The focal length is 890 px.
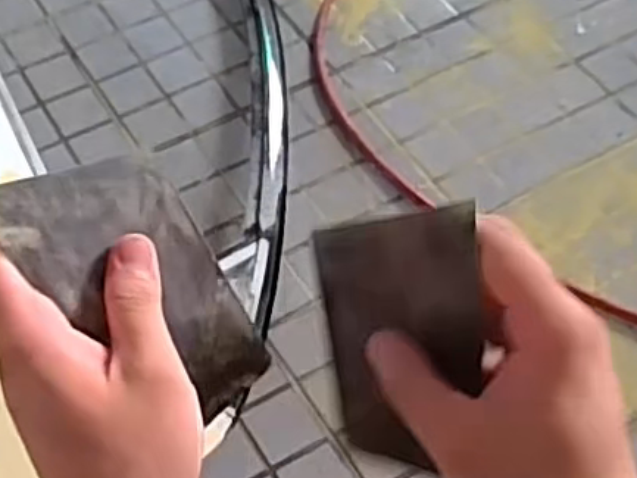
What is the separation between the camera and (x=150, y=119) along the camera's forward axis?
1.294 m

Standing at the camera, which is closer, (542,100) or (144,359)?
(144,359)

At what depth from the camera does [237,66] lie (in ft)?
4.360

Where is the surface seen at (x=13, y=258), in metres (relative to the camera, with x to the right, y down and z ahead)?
(-0.117, 0.007, 0.331)

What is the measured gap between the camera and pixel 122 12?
4.651 feet

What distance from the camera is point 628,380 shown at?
3.651 ft

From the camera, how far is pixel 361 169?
4.128 ft

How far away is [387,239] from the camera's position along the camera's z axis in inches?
14.28

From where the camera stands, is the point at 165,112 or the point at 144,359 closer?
the point at 144,359

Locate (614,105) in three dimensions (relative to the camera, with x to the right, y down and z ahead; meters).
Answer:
(0.429, -0.195, 1.377)

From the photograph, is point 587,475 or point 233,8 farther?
point 233,8

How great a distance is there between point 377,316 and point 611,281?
2.893 feet

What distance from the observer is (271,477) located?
0.976 meters

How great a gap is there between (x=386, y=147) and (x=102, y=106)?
1.367 feet

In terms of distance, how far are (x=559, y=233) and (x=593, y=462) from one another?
36.68 inches

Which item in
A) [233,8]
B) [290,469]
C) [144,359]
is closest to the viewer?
[144,359]

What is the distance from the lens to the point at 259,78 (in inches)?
49.28

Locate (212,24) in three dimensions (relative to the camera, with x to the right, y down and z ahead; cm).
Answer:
(-16.8, -33.5, 139.9)

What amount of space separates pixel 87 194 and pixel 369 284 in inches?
4.83

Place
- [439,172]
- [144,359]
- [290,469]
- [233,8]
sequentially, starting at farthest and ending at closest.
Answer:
[233,8], [439,172], [290,469], [144,359]

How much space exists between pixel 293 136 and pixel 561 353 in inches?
37.25

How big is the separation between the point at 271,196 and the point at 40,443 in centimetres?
79.6

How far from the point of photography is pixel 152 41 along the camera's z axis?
4.518 ft
